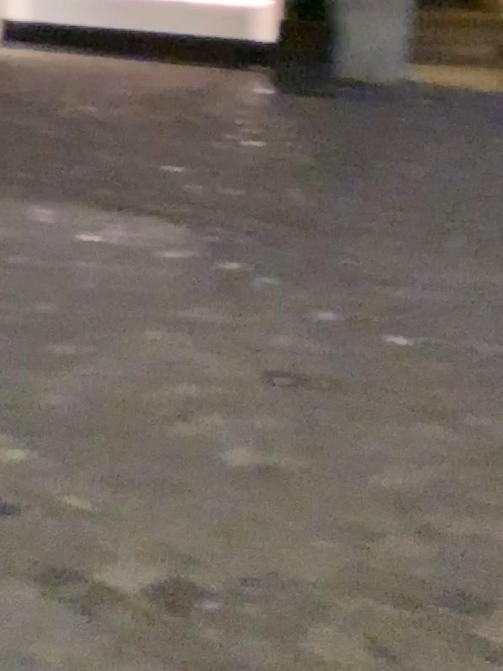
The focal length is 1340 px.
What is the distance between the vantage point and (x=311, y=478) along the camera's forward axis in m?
3.25

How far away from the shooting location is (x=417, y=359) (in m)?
4.11

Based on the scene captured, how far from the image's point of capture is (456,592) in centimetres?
276

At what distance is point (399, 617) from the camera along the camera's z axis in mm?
2664

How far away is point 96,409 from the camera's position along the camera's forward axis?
3.58 metres

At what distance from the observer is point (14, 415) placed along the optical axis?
11.5ft

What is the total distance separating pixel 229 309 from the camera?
4.45 metres

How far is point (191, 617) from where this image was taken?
8.65ft
